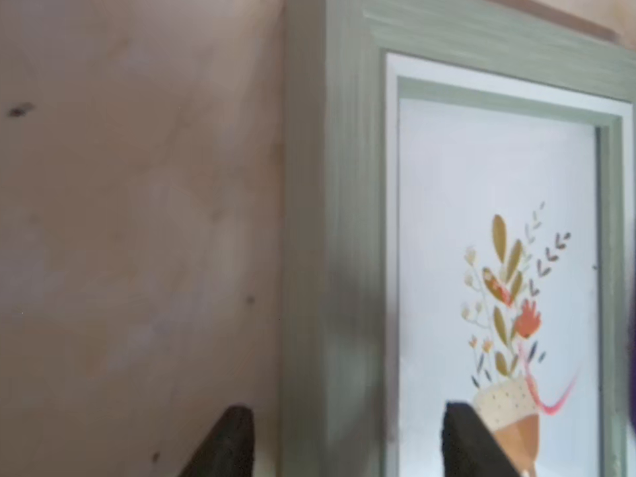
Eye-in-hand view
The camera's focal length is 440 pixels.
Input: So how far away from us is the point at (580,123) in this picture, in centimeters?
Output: approx. 14.6 centimeters
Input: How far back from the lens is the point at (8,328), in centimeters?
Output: approx. 8.9 centimeters
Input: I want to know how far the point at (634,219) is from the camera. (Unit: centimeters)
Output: approx. 15.1 centimeters
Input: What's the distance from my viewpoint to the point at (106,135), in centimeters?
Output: approx. 9.2 centimeters
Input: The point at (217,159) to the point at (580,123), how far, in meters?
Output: approx. 0.124 meters
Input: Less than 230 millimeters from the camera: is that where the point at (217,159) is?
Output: yes
